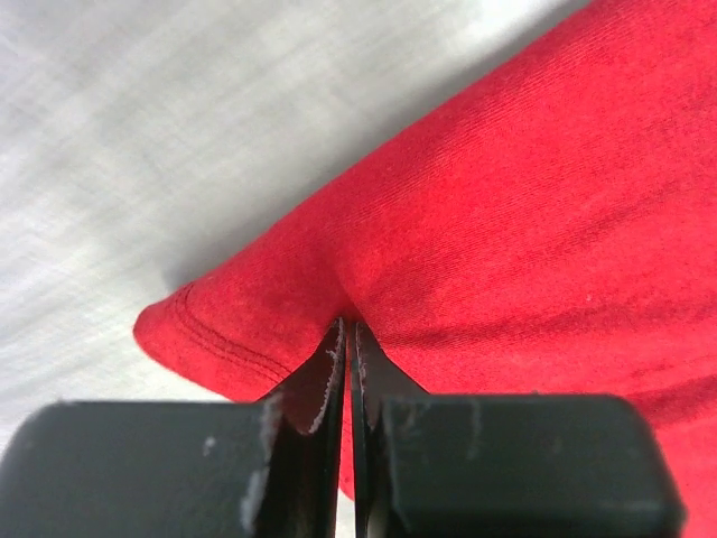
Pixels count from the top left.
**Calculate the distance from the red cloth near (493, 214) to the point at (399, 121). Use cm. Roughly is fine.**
4 centimetres

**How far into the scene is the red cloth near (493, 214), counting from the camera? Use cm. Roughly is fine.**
12 centimetres

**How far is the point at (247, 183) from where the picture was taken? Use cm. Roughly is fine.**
13 centimetres

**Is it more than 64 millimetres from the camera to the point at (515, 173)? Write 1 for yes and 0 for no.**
1

